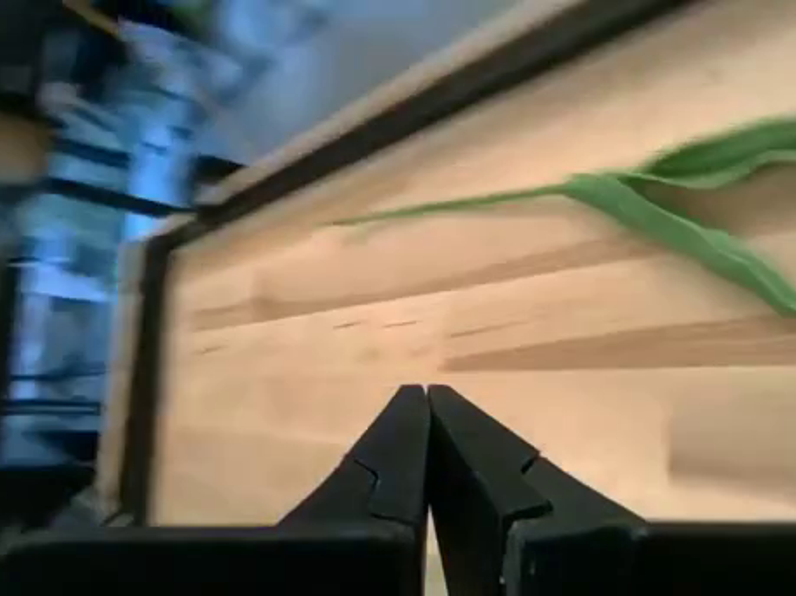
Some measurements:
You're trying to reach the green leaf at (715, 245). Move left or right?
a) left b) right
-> b
